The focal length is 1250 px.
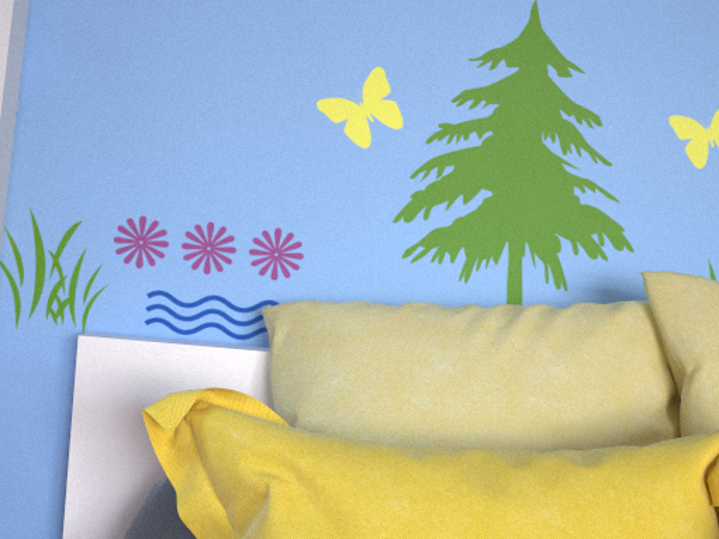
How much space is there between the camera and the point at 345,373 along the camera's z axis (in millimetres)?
1543

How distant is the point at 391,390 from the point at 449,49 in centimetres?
55

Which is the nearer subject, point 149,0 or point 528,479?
point 528,479

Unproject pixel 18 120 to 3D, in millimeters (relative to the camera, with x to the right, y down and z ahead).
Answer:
(-482, -211, 1780)

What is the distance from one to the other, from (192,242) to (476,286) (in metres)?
0.41

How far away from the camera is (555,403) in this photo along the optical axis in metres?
1.47

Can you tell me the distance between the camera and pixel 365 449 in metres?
1.25

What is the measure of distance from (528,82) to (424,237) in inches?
10.5

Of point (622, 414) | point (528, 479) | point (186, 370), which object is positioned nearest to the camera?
point (528, 479)

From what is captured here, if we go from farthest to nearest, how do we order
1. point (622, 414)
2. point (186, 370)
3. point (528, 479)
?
point (186, 370) > point (622, 414) > point (528, 479)

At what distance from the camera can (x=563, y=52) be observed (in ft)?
5.88

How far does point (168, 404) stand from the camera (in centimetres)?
133

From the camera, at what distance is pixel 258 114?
1.79m

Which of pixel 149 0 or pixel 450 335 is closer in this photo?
pixel 450 335

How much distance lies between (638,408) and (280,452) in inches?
19.2

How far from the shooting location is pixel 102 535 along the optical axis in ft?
5.64

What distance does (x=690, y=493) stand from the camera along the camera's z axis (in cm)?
121

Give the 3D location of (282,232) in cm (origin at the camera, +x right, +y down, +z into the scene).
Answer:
(-11, -5, 179)

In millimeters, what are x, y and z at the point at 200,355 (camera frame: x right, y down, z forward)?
(-218, 118, 1711)

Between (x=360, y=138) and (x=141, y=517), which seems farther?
(x=360, y=138)

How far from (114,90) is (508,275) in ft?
2.04

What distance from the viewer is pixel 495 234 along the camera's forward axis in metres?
1.80

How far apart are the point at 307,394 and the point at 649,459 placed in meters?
0.49
